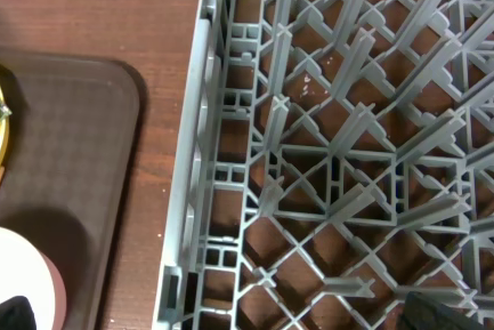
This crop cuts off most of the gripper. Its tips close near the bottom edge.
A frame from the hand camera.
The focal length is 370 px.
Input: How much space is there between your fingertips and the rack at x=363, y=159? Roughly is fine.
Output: about 10 in
